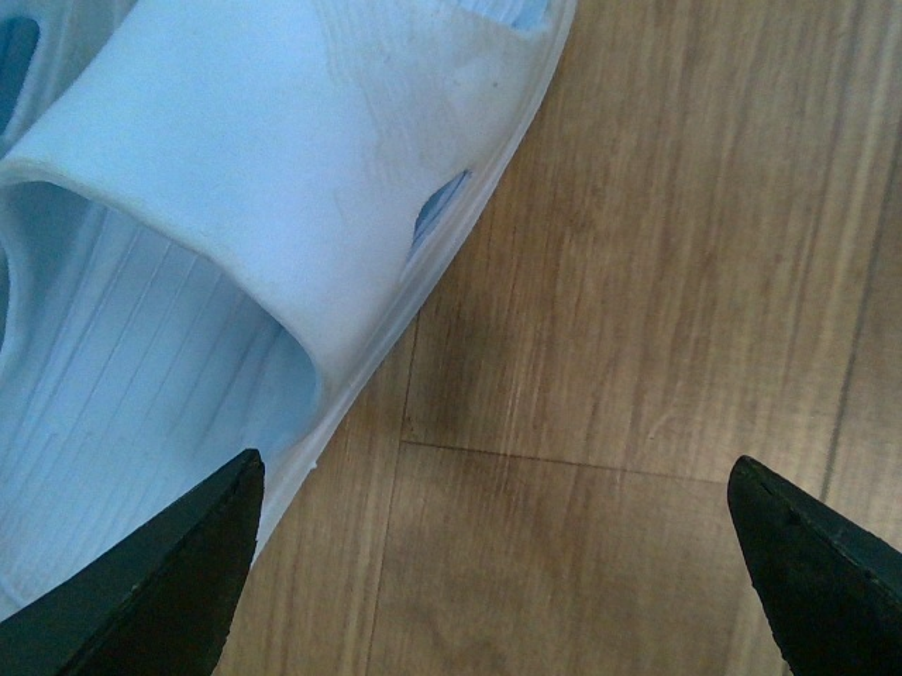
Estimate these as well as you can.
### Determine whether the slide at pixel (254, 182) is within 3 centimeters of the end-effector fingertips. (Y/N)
N

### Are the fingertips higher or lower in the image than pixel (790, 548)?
higher

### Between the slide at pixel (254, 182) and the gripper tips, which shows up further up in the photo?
the slide at pixel (254, 182)

